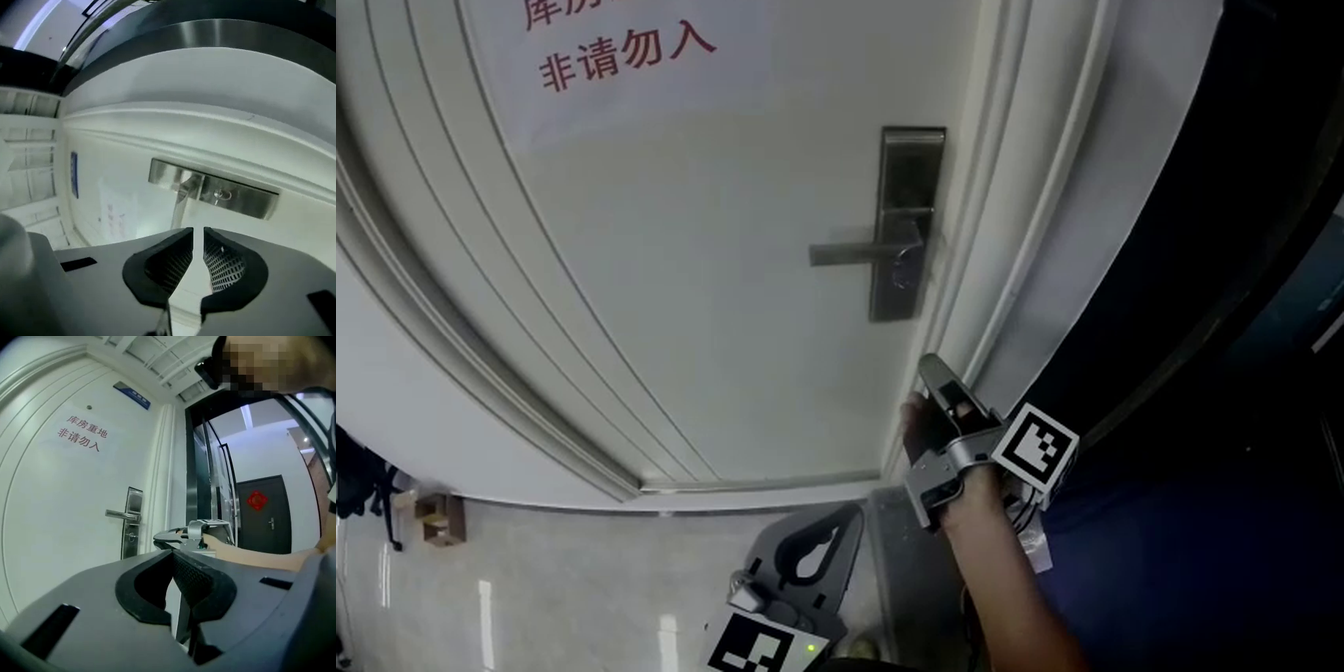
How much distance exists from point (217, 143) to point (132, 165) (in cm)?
25.7

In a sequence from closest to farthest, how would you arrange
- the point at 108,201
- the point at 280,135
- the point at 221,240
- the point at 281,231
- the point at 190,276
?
the point at 221,240 < the point at 280,135 < the point at 281,231 < the point at 190,276 < the point at 108,201

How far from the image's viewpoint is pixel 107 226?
467 mm

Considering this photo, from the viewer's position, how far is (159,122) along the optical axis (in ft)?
0.78

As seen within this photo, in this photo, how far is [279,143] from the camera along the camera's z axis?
126 millimetres

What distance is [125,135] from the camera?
310 millimetres

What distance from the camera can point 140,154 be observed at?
32.7 cm

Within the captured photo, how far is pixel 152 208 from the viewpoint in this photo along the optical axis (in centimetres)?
32.5

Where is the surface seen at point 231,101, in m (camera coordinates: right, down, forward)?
(0.114, -0.130, 0.173)

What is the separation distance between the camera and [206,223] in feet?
0.82

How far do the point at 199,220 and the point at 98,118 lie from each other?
457mm

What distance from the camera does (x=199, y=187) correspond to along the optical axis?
24.7 cm

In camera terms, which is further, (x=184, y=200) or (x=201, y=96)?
(x=184, y=200)

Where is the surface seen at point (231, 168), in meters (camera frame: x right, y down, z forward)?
(0.126, 0.000, 0.196)

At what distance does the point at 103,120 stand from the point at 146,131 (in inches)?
7.70

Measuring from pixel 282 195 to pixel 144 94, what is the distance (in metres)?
0.41

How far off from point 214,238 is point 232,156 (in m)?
0.16

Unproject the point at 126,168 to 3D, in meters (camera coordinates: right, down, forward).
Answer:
(-0.137, -0.001, 0.363)

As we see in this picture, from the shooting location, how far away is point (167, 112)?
0.22 m

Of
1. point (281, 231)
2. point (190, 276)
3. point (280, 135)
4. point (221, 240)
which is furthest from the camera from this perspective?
point (190, 276)

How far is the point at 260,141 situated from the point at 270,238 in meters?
0.24

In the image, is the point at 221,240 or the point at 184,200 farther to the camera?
the point at 184,200

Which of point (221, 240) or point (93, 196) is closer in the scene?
point (221, 240)
